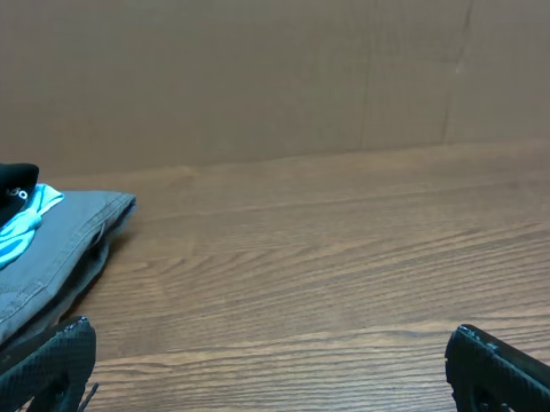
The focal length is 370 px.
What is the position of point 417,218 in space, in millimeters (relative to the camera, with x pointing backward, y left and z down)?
(-448, -172, 14)

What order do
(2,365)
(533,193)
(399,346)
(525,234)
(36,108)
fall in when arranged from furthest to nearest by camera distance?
(36,108) > (533,193) > (525,234) > (399,346) > (2,365)

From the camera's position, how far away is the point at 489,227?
425 millimetres

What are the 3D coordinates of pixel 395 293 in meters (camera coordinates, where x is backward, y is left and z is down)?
(-0.341, -0.111, 0.080)

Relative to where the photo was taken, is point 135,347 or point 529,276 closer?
point 135,347

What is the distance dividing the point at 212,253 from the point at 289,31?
332 millimetres

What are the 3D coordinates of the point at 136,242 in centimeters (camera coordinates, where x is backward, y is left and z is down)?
(-43.0, 16.0, 4.2)

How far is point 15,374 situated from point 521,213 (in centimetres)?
51.5

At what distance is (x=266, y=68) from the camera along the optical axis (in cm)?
54.7

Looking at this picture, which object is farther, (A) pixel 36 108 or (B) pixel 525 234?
(A) pixel 36 108

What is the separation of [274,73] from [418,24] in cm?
22.1

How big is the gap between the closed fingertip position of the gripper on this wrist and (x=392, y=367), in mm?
218

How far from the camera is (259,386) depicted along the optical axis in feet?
0.876

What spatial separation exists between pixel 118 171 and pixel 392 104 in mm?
457

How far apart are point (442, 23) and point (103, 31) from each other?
1.571 feet

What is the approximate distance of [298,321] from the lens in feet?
1.045

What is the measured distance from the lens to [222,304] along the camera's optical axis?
1.111 ft

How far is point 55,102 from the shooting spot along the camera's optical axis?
21.12 inches

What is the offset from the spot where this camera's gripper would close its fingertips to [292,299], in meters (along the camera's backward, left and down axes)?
(-0.245, -0.017, 0.051)

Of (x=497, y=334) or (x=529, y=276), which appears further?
(x=529, y=276)

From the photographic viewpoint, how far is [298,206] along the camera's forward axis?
0.485 meters

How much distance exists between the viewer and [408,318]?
31.5 centimetres

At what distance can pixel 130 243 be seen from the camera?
42.8 centimetres

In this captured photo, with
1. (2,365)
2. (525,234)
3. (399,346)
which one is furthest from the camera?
(525,234)

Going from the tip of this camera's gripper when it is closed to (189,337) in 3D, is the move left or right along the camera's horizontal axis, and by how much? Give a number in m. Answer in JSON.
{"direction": "left", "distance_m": 0.070}

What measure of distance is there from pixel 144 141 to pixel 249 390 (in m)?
0.438

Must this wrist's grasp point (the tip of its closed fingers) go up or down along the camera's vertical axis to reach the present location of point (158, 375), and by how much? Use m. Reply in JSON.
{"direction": "down", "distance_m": 0.094}
